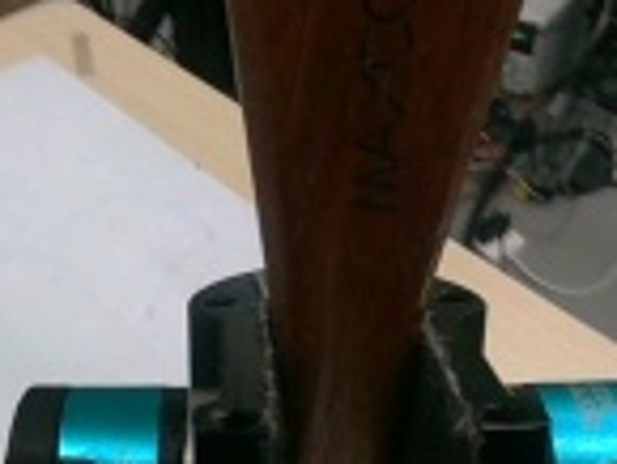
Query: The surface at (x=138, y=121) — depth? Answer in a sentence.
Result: The z-distance from the camera to the surface at (x=138, y=121) is 24.8 inches.
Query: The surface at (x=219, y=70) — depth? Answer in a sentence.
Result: The z-distance from the camera to the surface at (x=219, y=70) is 63.6 inches.
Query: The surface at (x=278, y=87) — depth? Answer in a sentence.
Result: The z-distance from the camera to the surface at (x=278, y=87) is 2.8 inches.
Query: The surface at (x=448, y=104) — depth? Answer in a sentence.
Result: The z-distance from the camera to the surface at (x=448, y=104) is 2.8 inches.
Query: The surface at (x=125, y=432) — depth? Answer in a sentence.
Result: The z-distance from the camera to the surface at (x=125, y=432) is 3.2 inches.
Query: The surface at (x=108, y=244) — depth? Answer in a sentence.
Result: The z-distance from the camera to the surface at (x=108, y=244) is 20.2 inches.
